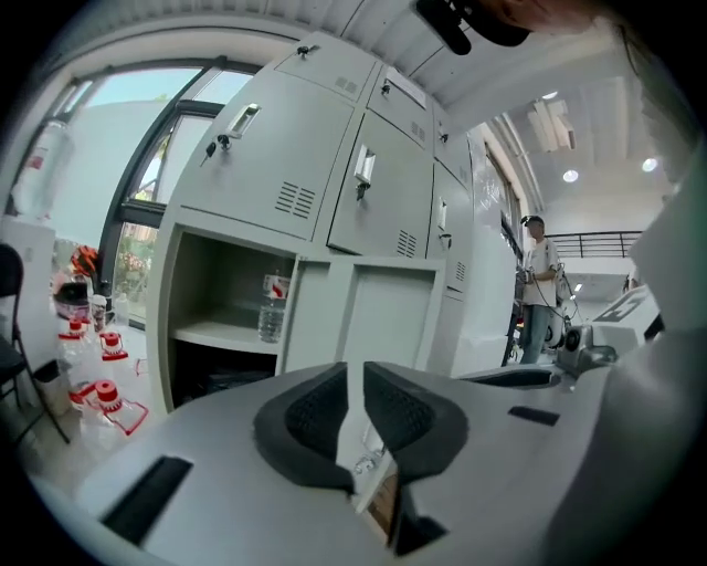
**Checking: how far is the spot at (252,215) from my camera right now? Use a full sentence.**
The camera sees the spot at (252,215) at a depth of 26 cm.

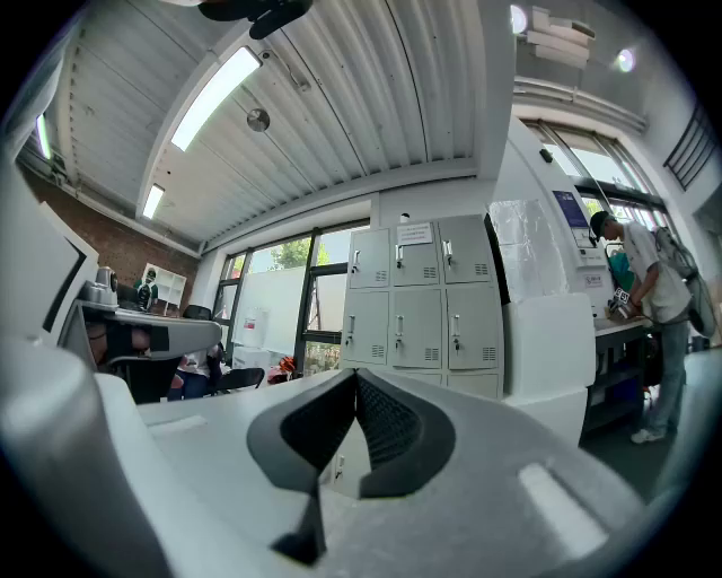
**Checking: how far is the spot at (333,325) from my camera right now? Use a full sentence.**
The camera sees the spot at (333,325) at a depth of 195 cm.

